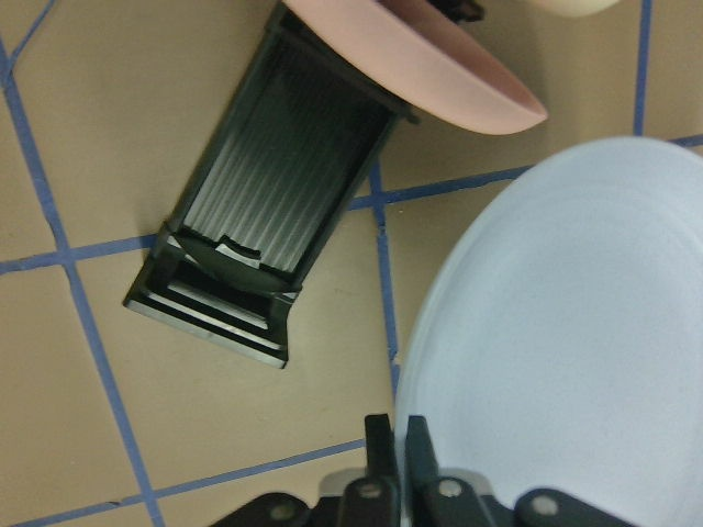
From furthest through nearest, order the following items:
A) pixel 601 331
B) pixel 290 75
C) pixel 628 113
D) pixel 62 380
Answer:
pixel 628 113, pixel 62 380, pixel 290 75, pixel 601 331

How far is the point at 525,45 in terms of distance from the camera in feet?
1.32

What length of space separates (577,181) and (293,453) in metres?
0.40

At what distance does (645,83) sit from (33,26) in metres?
0.47

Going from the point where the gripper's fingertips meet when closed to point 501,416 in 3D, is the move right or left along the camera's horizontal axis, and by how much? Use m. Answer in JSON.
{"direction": "right", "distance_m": 0.042}

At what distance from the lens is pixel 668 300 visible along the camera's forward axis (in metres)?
0.21

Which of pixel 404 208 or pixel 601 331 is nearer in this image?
pixel 601 331

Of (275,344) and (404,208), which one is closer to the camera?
(275,344)

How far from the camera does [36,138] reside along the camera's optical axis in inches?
13.71

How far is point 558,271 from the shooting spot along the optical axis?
0.19 meters

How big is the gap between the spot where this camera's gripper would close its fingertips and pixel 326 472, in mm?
372

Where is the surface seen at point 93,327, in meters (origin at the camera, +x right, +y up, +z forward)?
(-0.205, -0.049, 0.401)

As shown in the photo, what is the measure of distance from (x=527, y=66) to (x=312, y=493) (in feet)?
1.43

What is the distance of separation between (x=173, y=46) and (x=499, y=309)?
29.2 cm

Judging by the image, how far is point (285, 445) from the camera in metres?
0.48

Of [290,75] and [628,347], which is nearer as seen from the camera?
[628,347]

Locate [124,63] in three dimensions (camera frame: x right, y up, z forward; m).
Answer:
(-0.156, 0.137, 0.344)

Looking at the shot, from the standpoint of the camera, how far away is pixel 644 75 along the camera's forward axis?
43.2 centimetres

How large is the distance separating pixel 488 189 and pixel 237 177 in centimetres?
21.0

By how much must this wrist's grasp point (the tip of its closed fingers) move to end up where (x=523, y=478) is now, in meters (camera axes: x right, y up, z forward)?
(0.052, -0.023, 0.033)

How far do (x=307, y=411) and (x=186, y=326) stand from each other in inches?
6.61

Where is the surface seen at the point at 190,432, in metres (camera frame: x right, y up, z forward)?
(-0.145, -0.148, 0.452)

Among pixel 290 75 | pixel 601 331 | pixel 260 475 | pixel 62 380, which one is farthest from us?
pixel 260 475

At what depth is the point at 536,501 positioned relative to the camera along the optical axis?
0.347ft

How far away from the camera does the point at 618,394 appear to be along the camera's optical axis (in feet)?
0.69

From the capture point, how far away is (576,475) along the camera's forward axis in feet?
0.69

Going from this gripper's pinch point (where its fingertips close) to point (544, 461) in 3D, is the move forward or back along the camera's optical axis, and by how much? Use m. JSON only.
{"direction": "forward", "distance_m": 0.038}
